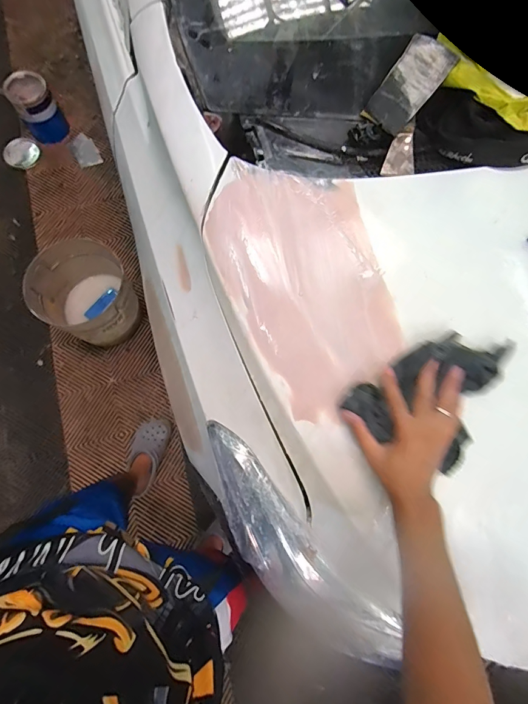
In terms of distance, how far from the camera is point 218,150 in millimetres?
496

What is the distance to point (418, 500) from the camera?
421 mm

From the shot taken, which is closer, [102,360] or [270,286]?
[270,286]

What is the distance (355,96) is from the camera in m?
0.54

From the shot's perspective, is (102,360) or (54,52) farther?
(54,52)

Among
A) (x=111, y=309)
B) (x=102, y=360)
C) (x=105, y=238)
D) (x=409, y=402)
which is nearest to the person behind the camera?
(x=409, y=402)

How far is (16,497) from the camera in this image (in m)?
1.25

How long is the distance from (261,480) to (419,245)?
41.0 centimetres

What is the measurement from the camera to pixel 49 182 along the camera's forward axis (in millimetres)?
1621

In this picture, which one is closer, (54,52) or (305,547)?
(305,547)

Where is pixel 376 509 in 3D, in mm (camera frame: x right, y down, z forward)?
(154, 216, 496)

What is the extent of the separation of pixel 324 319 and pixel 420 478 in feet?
0.75

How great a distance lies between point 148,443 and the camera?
129.7cm

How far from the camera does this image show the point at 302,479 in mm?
528

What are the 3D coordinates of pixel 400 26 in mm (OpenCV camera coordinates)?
(194, -463, 514)

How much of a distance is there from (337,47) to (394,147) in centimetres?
16.2

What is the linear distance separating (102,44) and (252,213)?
0.48m

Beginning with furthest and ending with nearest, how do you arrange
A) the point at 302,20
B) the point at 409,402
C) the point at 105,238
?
the point at 105,238
the point at 302,20
the point at 409,402

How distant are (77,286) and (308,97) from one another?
115.1cm

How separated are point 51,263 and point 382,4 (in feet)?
3.87

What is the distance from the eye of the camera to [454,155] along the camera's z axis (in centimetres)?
52.8

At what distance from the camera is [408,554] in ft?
1.31

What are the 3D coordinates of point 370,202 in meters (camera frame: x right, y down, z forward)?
(0.149, -0.210, 0.507)
